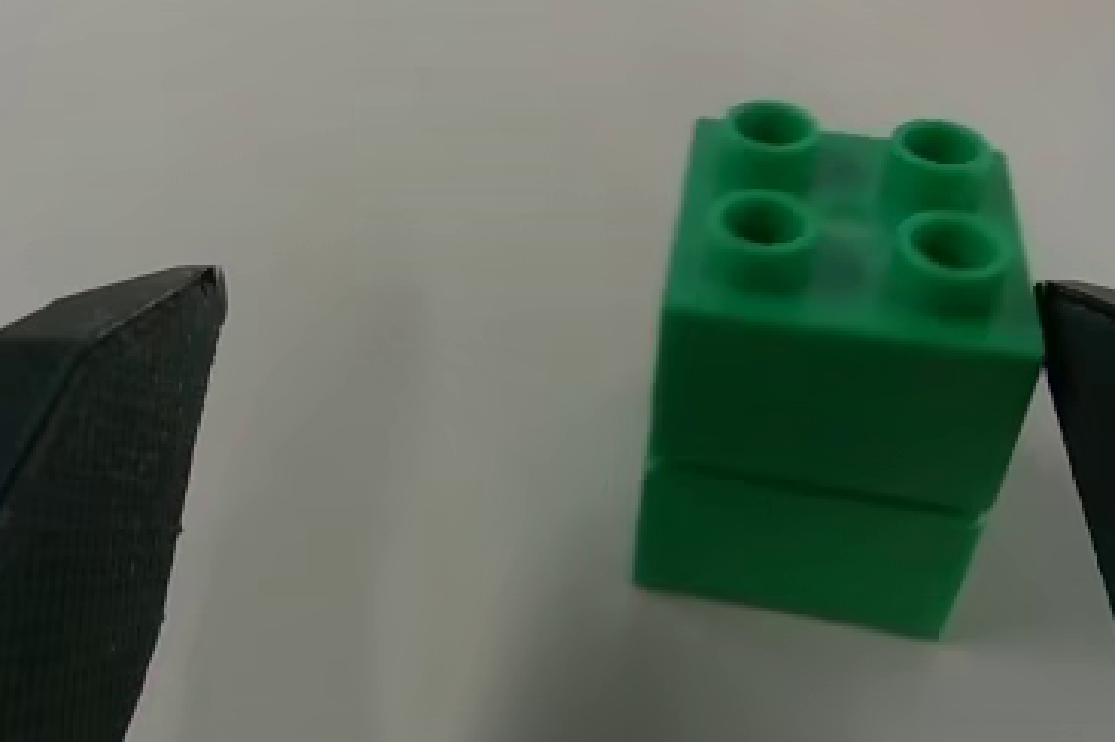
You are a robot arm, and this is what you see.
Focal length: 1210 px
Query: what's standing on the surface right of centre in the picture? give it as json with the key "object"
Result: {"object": "stack of two toy bricks"}
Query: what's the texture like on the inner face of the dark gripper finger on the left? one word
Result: ridged
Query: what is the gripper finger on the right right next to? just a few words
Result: the stacked green toy bricks
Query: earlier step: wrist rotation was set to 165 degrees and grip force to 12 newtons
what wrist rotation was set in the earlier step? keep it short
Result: 165 degrees
Query: What distance separates the green cube seen at (843, 372) from the camera (m)? Digits only.
Result: 0.097
Query: I'm curious how wide the green cube seen at (843, 372) is. Give it in m. Digits only.
Result: 0.030
